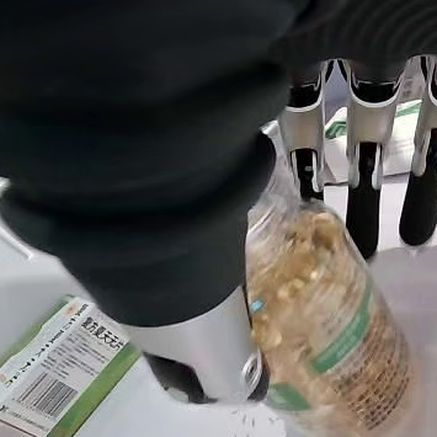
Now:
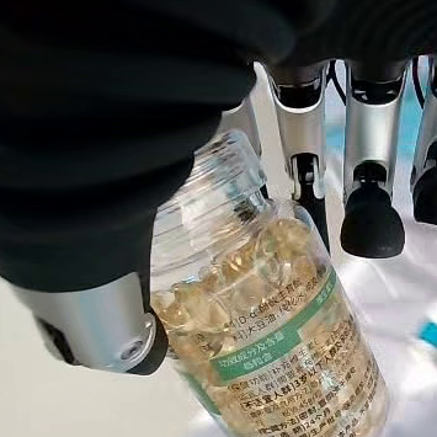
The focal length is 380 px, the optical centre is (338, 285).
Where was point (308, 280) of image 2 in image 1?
moved
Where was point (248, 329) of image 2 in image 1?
moved
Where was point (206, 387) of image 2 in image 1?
moved
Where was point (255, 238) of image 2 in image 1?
moved
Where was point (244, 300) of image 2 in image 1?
moved
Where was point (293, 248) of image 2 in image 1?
moved
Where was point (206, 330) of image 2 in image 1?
moved
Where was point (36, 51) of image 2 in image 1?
on the gripper
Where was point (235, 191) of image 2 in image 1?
moved
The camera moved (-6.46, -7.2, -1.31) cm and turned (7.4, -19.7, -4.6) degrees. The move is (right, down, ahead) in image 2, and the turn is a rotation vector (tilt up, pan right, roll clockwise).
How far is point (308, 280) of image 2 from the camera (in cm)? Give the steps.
In image 1: it moved, so can't triangulate
Depth by eye ≈ 9.4 cm
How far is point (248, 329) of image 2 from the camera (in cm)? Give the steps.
In image 1: it moved, so can't triangulate
Depth by eye ≈ 9.0 cm
